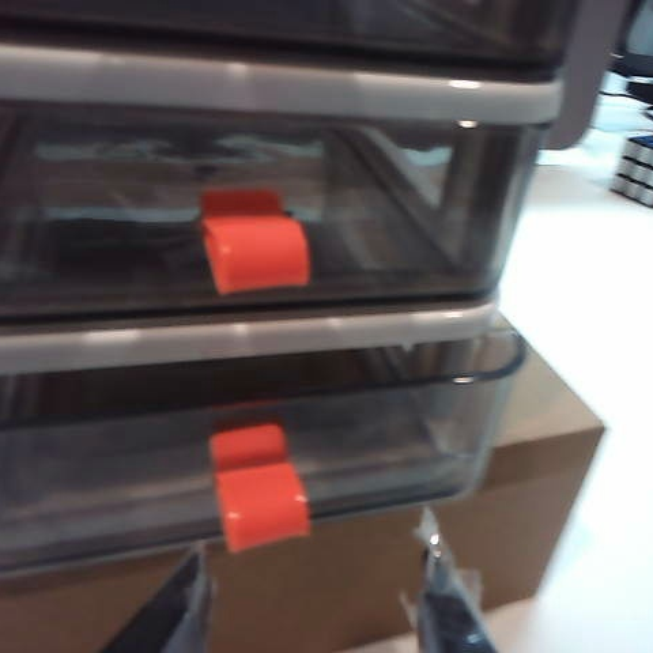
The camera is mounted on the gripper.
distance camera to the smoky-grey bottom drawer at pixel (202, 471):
14.5 centimetres
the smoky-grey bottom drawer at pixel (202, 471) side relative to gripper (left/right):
left
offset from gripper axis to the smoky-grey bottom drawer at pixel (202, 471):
left by 3.2 centimetres, down by 2.1 centimetres
